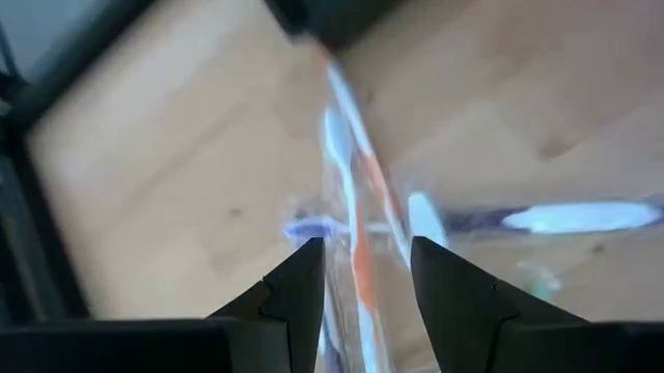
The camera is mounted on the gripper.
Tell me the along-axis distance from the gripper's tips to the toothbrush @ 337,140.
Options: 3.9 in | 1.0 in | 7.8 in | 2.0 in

3.9 in

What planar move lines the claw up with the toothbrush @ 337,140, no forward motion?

left: 0.3 in and up: 0.6 in

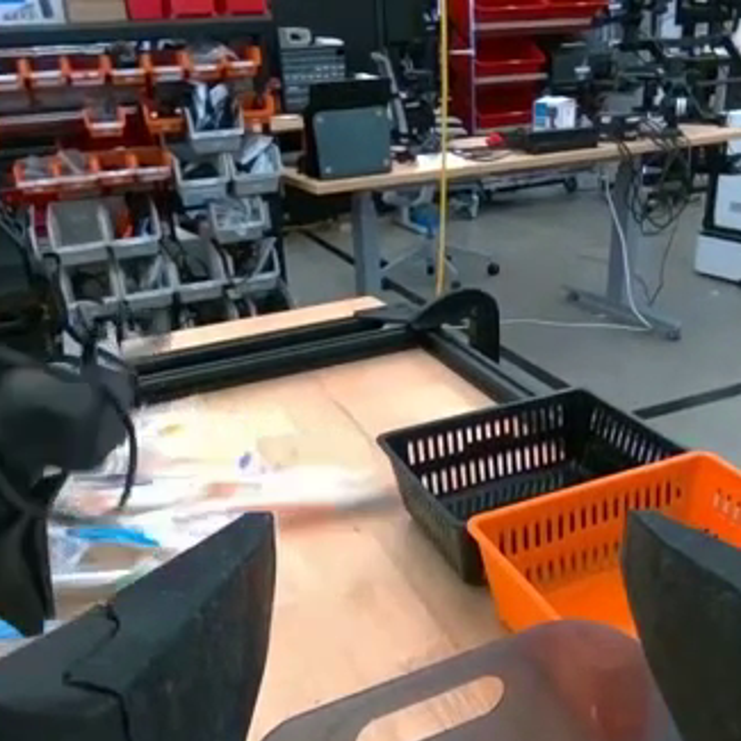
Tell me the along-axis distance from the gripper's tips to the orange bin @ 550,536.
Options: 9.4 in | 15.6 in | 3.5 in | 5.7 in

9.4 in

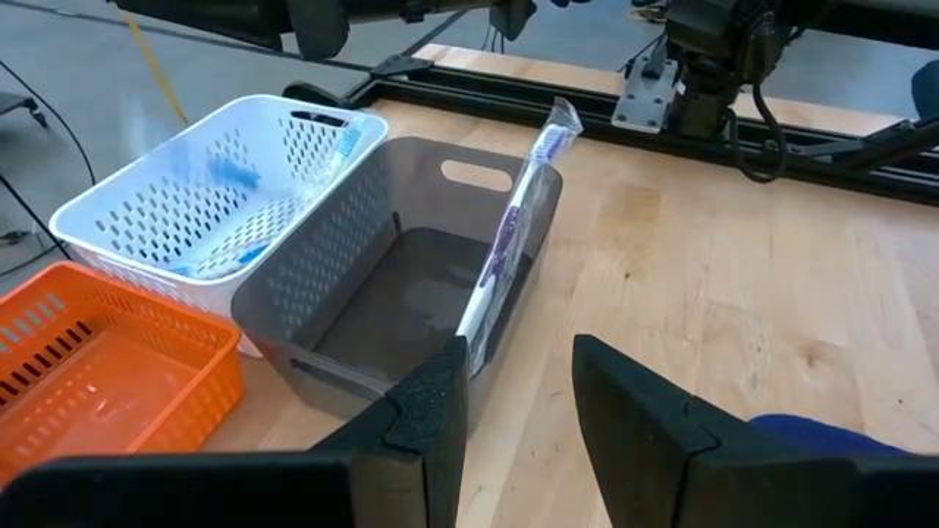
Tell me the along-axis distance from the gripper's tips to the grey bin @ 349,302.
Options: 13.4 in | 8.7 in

8.7 in

